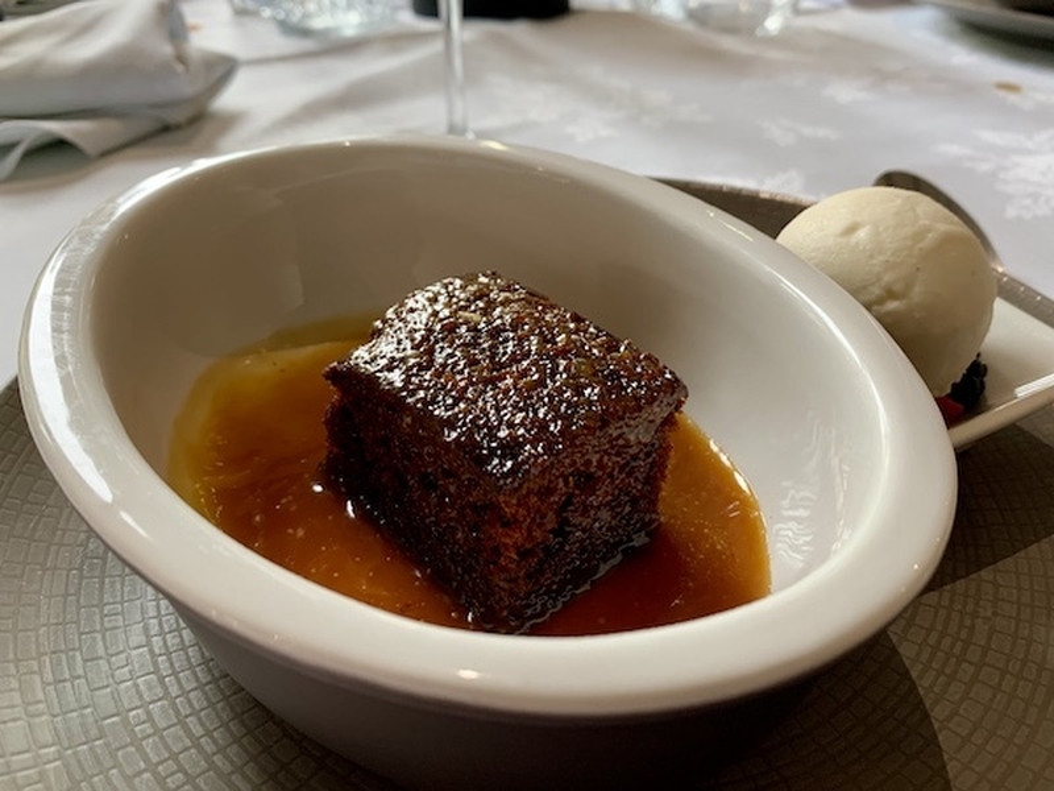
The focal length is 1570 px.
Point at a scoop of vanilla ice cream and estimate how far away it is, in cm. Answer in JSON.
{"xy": [904, 272], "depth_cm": 36.5}
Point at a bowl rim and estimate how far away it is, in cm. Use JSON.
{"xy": [486, 655], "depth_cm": 23.3}
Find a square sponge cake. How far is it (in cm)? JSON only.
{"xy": [502, 443], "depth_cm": 29.3}
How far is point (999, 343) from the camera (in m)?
0.379
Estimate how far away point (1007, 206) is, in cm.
48.2
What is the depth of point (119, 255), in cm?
32.1
